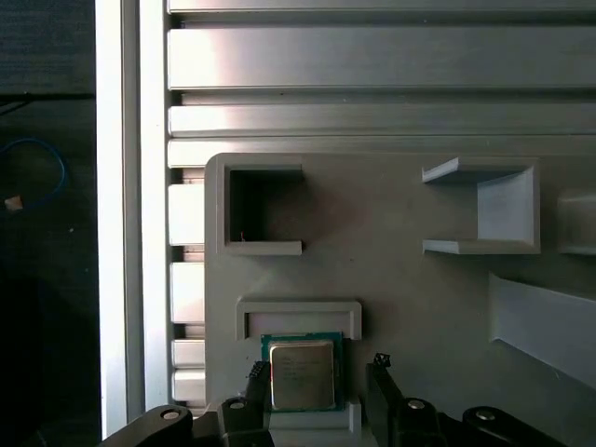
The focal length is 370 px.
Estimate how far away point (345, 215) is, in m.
0.182
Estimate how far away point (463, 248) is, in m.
0.143
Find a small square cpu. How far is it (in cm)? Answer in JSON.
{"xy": [304, 360], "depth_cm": 16.8}
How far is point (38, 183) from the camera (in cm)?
104.3
